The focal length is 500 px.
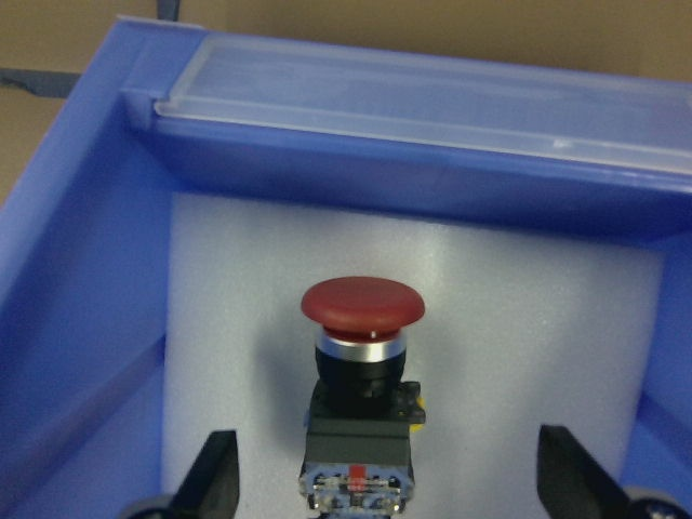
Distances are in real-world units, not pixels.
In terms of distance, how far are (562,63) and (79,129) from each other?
16.9 cm

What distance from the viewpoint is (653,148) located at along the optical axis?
0.133m

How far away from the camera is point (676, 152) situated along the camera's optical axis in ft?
0.434

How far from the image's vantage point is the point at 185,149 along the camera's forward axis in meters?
0.143

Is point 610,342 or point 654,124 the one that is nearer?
point 654,124

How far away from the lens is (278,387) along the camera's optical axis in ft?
0.614

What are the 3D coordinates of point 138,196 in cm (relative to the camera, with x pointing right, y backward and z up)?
(-6.3, -14.8, 1.8)

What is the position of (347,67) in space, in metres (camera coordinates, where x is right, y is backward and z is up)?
(-0.001, -0.145, 0.055)

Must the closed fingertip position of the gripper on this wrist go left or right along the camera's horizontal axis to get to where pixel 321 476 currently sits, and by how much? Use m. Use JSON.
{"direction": "left", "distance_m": 0.020}

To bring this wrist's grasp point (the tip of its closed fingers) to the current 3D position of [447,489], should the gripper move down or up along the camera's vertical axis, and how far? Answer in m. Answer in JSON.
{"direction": "down", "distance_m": 0.030}

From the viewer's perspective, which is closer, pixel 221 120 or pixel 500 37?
pixel 221 120

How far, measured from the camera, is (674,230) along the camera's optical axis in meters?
0.159

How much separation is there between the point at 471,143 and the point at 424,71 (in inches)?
1.13

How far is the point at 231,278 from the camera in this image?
7.07 inches

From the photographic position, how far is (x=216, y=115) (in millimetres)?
132

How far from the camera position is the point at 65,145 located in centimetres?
12.0

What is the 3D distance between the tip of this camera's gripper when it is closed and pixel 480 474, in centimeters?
5.4

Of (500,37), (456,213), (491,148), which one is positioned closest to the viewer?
(491,148)

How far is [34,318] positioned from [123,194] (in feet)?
0.146

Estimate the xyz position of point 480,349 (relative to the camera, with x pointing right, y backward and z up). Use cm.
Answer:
(4.7, -18.2, -3.4)

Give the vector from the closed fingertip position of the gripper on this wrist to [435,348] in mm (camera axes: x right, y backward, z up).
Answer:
(19, -23, 26)

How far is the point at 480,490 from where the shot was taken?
0.629 ft

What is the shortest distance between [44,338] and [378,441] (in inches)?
3.80

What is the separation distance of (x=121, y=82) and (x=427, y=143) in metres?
0.083

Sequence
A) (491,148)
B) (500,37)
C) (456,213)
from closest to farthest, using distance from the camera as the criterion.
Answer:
(491,148)
(456,213)
(500,37)

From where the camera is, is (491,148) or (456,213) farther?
(456,213)

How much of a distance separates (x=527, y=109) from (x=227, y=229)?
0.105 meters
